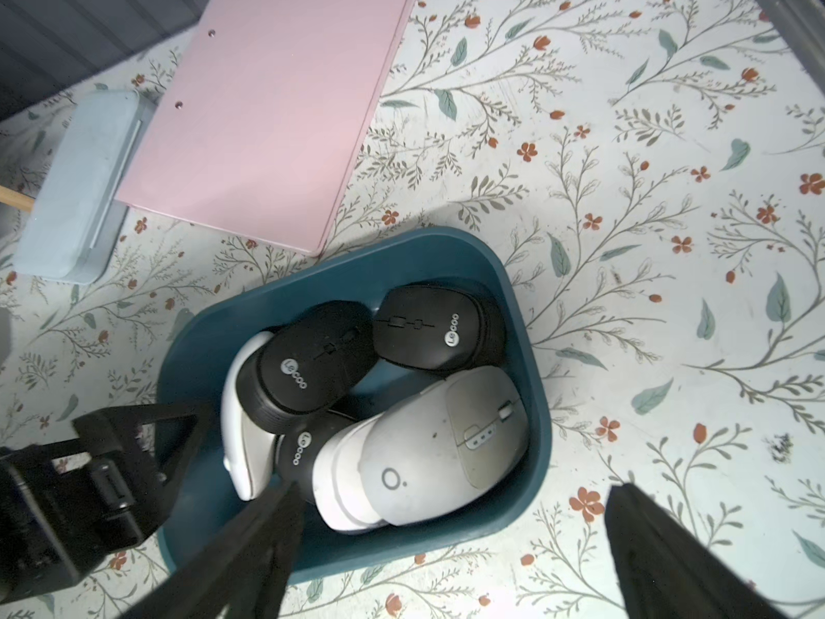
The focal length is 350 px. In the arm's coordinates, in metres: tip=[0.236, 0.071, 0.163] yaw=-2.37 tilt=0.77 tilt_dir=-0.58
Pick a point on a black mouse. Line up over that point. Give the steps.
Black mouse: pixel (439, 329)
Going straight down, the gripper lands at: (494, 459)
Gap right in the picture ≈ -0.036 m
Gap up in the picture ≈ 0.070 m
Picture right, in the arm's axes = (cos(yaw), sin(yaw)) = (cos(-2.37), sin(-2.37)) = (-0.717, -0.697)
Picture up, in the arm's axes = (-sin(yaw), cos(yaw)) = (0.697, -0.717)
Move = gap right × picture right + gap up × picture up = -0.036 × (-0.717, -0.697) + 0.070 × (0.697, -0.717) = (0.075, -0.025) m
Goal = tip + move = (0.236, 0.071) + (0.075, -0.025) = (0.311, 0.046) m
Distance to move = √(0.075² + (-0.025)²) = 0.079 m
Lined up before moving (within 0.02 m)? 0.079 ≥ 0.02, so no
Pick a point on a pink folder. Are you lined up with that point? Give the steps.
Pink folder: pixel (243, 162)
Going straight down, the gripper lands at: (494, 459)
Gap right in the picture ≈ -0.248 m
Gap up in the picture ≈ 0.243 m
Picture right, in the arm's axes = (cos(yaw), sin(yaw)) = (cos(-2.37), sin(-2.37)) = (-0.717, -0.697)
Picture up, in the arm's axes = (-sin(yaw), cos(yaw)) = (0.697, -0.717)
Move = gap right × picture right + gap up × picture up = -0.248 × (-0.717, -0.697) + 0.243 × (0.697, -0.717) = (0.347, -0.001) m
Goal = tip + move = (0.236, 0.071) + (0.347, -0.001) = (0.583, 0.070) m
Distance to move = √(0.347² + (-0.001)²) = 0.347 m
Lined up (within 0.02 m)? 0.347 ≥ 0.02, so no
